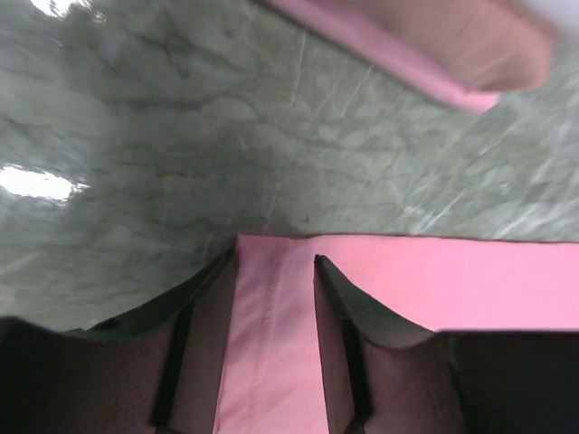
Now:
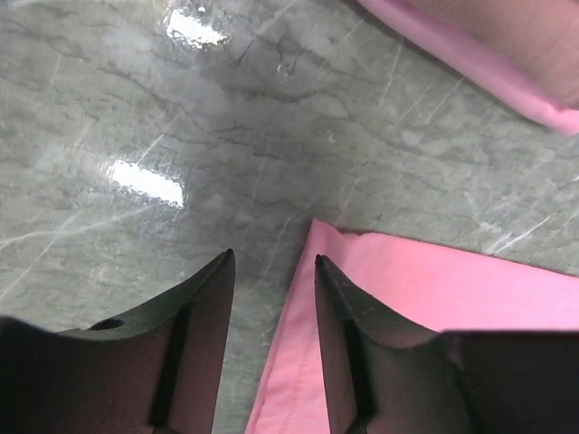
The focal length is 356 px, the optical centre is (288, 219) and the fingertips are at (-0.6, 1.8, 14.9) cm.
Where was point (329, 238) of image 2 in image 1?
[261, 248]
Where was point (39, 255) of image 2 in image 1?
out of view
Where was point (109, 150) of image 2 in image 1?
out of view
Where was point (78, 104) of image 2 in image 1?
out of view
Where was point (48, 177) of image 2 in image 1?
out of view
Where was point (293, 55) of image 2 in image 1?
[184, 55]
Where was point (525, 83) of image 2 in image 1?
[434, 69]
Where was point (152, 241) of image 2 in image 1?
[47, 294]
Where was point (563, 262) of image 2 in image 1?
[478, 230]
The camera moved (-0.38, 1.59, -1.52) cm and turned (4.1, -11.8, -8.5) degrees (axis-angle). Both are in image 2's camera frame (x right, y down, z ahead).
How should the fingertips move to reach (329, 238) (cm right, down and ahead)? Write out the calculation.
Match in image 1: (261, 248)
Lens distortion: small
With the camera's turn undone = (261, 248) rotated by (-4.1, 11.8, 8.5) degrees = (328, 275)
Parallax in y = 275 - 238 = 37 px
Pixels from centre = 275 - 219 = 56 px
Depth = (focal length * move down - pixels from centre * move ahead) / parallax = (356 * 1.59 - 56 * (-1.52)) / 37 = (566.04 - (-85.12)) / 37 = 651.16 / 37 = 17.6 cm
Right of the camera = (x - centre x) * depth / focal length = (329 - 288) * 17.6 / 356 = 2.0 cm
Down from the camera = (y - centre y) * depth / focal length = (238 - 219) * 17.6 / 356 = 0.9 cm
From the fingertips = (right, down, depth) - fingertips = (2.0, 0.9, 17.6) - (-0.6, 1.8, 14.9) = (2.6, -0.9, 2.7) cm
Between the fingers? no
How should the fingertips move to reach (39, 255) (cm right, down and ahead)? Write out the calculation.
Match in image 1: out of view, so can't triangulate
Depth ≈ 15.4 cm
Right of the camera = (x - centre x) * depth / focal length = (39 - 288) * 15.4 / 356 = -10.8 cm
Down from the camera = (y - centre y) * depth / focal length = (255 - 219) * 15.4 / 356 = 1.6 cm
From the fingertips = (right, down, depth) - fingertips = (-10.8, 1.6, 15.4) - (-0.6, 1.8, 14.9) = (-10.2, -0.2, 0.5) cm
Between the fingers? no
